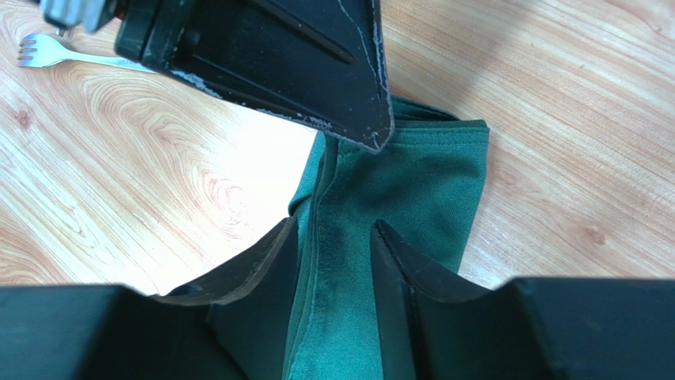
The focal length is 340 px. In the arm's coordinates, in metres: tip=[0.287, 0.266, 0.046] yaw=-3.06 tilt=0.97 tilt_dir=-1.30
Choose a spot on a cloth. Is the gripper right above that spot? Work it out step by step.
Cloth: pixel (411, 186)
Spot straight below the gripper: (344, 225)
Gap right in the picture ≈ 0.033 m
Gap up in the picture ≈ 0.019 m
Picture right, in the arm's axes = (cos(yaw), sin(yaw)) = (cos(-3.06), sin(-3.06)) = (-0.997, -0.082)
Picture up, in the arm's axes = (-sin(yaw), cos(yaw)) = (0.082, -0.997)
Move = gap right × picture right + gap up × picture up = 0.033 × (-0.997, -0.082) + 0.019 × (0.082, -0.997) = (-0.031, -0.022) m
New position = tip + move = (0.287, 0.266) + (-0.031, -0.022) = (0.256, 0.244) m
Length of the move = √((-0.031)² + (-0.022)²) = 0.038 m
Lined up (within 0.02 m)? 0.038 ≥ 0.02, so no
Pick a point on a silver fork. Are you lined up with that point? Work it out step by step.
Silver fork: pixel (43, 51)
Spot straight below the gripper: (344, 225)
Gap right in the picture ≈ -0.216 m
Gap up in the picture ≈ 0.118 m
Picture right, in the arm's axes = (cos(yaw), sin(yaw)) = (cos(-3.06), sin(-3.06)) = (-0.997, -0.082)
Picture up, in the arm's axes = (-sin(yaw), cos(yaw)) = (0.082, -0.997)
Move = gap right × picture right + gap up × picture up = -0.216 × (-0.997, -0.082) + 0.118 × (0.082, -0.997) = (0.225, -0.100) m
New position = tip + move = (0.287, 0.266) + (0.225, -0.100) = (0.512, 0.166) m
Length of the move = √(0.225² + (-0.100)²) = 0.246 m
Lined up (within 0.02 m)? 0.246 ≥ 0.02, so no
